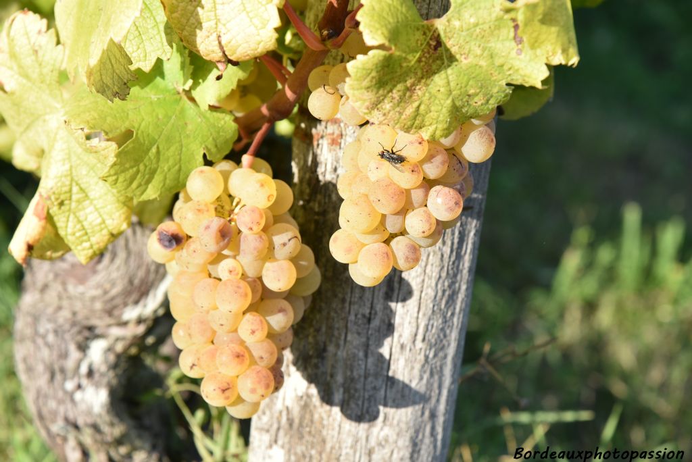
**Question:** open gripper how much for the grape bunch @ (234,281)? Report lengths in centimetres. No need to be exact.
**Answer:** Roughly 7 cm.

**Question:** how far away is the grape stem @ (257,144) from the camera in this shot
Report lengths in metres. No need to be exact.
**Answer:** Roughly 0.46 m.

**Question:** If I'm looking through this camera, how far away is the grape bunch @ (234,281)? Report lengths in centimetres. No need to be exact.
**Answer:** Roughly 43 cm.

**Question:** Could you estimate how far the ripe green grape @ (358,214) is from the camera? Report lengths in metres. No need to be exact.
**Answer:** Roughly 0.41 m.

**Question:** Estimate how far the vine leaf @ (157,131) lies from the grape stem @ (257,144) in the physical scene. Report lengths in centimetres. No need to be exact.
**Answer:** Roughly 5 cm.

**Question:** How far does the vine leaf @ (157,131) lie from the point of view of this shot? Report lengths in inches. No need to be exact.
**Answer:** Roughly 18 in.

